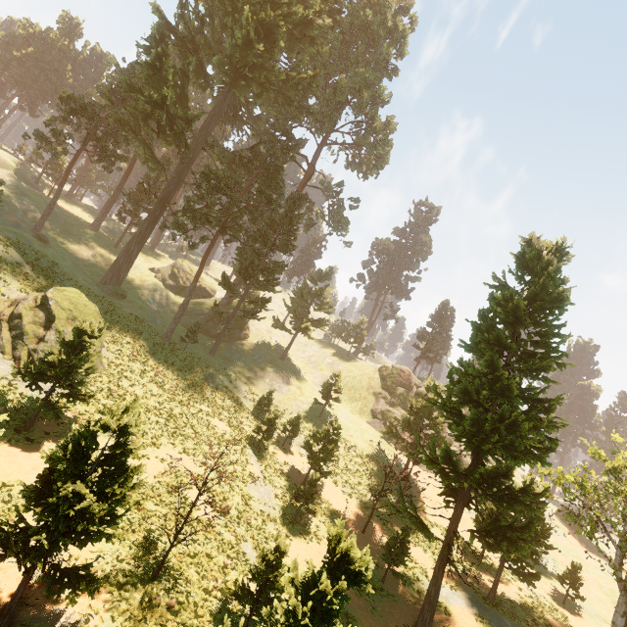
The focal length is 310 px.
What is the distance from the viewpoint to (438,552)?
984 inches

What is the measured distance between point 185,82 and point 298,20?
1529cm

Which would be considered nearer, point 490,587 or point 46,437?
point 46,437

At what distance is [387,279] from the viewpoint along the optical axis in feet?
245

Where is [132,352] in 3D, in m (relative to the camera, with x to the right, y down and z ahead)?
(-15.59, 3.34, 27.03)

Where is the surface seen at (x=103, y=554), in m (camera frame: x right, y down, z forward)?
(-7.52, 8.64, 11.22)

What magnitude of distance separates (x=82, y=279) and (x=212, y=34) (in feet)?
106

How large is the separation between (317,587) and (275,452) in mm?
22381

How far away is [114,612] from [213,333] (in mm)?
35908

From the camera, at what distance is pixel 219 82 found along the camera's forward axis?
36.7 meters

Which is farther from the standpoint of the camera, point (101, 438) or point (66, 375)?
point (101, 438)

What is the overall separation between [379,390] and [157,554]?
4233 cm

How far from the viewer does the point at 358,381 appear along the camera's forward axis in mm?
53219

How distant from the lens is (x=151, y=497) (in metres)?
15.7

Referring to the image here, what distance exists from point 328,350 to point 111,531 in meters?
51.9

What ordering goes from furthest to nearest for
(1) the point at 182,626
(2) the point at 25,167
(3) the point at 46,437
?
(2) the point at 25,167 > (3) the point at 46,437 > (1) the point at 182,626

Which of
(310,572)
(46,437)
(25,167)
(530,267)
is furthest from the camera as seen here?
(25,167)

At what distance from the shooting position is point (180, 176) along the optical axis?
3788 centimetres

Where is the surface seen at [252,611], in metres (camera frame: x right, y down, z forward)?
(-2.12, 10.33, 10.85)

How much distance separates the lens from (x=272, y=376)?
42625 millimetres

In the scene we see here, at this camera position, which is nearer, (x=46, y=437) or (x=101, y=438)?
(x=46, y=437)

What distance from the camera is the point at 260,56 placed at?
35.2 m

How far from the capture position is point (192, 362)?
34.5 meters
